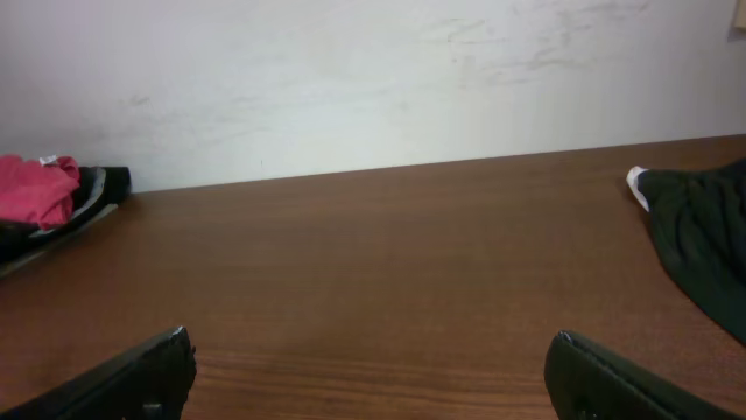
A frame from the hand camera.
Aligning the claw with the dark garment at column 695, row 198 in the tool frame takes 32.4 centimeters to the right and 7.5 centimeters down.
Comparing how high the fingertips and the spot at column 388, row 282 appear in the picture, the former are lower.
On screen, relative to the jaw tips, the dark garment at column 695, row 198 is higher.
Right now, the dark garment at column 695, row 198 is 43.2 centimeters from the gripper tips.
